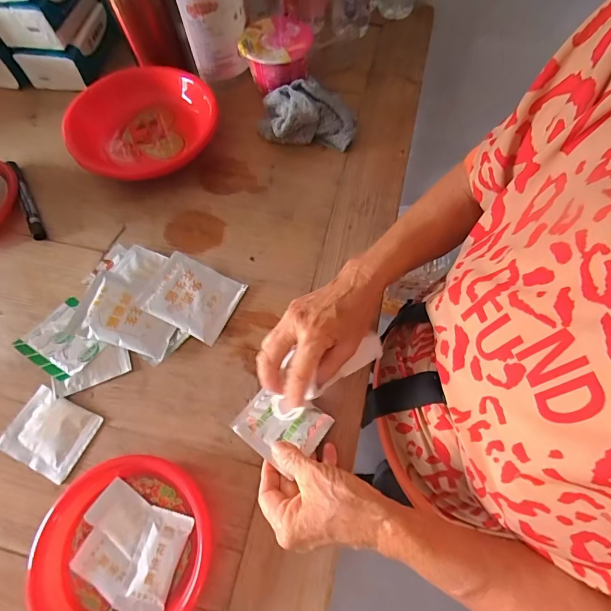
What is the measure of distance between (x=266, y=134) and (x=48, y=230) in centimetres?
30.5

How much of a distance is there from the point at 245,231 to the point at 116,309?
17.3 centimetres

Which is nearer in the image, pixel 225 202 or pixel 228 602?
pixel 228 602

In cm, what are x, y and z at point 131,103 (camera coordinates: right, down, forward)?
(-24.7, -28.7, 52.0)

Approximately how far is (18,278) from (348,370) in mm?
395

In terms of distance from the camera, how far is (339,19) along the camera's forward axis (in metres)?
0.59

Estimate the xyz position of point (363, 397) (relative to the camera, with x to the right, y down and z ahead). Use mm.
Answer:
(59, 94, 385)

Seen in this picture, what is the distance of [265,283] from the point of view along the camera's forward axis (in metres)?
0.43

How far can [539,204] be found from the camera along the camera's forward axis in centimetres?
25.3

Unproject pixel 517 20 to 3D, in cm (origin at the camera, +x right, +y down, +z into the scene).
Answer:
(42.2, -56.9, 71.4)

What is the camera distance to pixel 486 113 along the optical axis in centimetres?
84.3

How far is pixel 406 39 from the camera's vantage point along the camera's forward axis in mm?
608

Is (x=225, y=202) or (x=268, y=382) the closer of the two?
(x=268, y=382)

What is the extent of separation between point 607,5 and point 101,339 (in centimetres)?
48.1

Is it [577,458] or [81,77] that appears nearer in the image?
[577,458]

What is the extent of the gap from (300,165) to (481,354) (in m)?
0.34

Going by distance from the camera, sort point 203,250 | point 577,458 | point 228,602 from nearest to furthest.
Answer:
point 577,458, point 228,602, point 203,250

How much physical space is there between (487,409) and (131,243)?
0.41 meters

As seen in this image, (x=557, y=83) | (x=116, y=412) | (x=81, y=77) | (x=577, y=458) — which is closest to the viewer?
(x=577, y=458)

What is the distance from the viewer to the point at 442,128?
889 millimetres

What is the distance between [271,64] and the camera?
1.559 ft

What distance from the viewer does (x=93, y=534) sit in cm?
33.8

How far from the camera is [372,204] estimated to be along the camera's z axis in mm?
469
